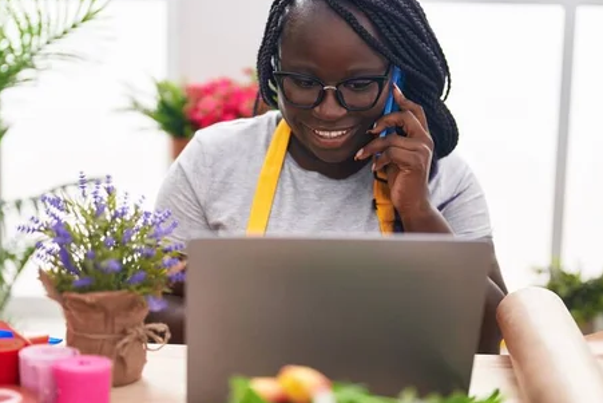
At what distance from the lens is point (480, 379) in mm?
1112

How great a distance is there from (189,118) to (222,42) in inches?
17.3

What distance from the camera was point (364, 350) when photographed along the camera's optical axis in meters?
0.91

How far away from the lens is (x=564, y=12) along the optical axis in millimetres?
3360

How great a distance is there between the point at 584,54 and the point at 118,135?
1.82m

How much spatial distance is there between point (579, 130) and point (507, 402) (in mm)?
2582

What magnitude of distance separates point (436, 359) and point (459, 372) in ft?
0.10

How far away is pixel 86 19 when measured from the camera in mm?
2813

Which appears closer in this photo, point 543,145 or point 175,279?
point 175,279

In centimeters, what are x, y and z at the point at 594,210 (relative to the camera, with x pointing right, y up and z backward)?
(113, -4, -344)

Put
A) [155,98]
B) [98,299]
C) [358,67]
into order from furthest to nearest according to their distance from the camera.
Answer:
[155,98]
[358,67]
[98,299]

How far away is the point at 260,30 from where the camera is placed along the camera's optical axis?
3227 mm

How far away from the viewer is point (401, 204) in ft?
5.08

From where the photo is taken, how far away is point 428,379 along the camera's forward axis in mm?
929

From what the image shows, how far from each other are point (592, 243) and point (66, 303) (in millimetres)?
2805

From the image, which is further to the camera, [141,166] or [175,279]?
[141,166]

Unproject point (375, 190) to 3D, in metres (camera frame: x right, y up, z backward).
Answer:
(0.13, 0.02, -1.62)

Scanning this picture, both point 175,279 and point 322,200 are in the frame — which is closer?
point 175,279

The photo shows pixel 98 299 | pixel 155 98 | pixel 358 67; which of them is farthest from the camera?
pixel 155 98

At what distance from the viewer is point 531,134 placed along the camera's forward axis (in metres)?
3.45

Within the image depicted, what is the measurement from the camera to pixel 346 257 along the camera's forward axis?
0.85 meters

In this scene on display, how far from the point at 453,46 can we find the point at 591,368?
106 inches

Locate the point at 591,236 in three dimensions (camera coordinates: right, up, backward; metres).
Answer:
(1.12, -0.13, -3.45)
